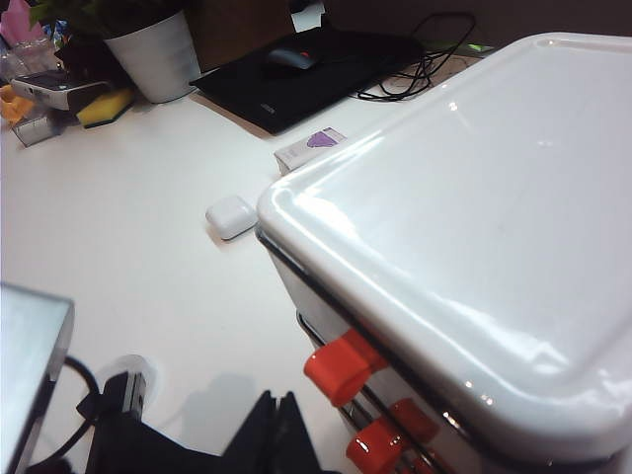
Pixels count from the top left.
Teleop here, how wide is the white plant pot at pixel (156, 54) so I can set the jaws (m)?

0.133 metres

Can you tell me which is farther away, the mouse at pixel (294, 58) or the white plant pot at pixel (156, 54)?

The white plant pot

